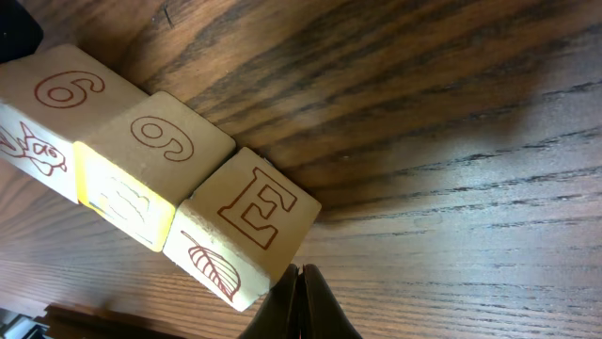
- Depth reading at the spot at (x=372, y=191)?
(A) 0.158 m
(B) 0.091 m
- B
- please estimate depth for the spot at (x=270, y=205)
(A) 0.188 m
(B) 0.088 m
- B
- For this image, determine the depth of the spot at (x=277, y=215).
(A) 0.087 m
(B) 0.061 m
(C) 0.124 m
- A
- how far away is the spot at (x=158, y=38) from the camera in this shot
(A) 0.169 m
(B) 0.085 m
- B
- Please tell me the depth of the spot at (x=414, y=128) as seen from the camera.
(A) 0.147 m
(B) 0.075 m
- B
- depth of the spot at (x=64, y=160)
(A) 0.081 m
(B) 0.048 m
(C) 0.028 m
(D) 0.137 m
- A
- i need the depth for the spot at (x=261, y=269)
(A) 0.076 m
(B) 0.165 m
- A
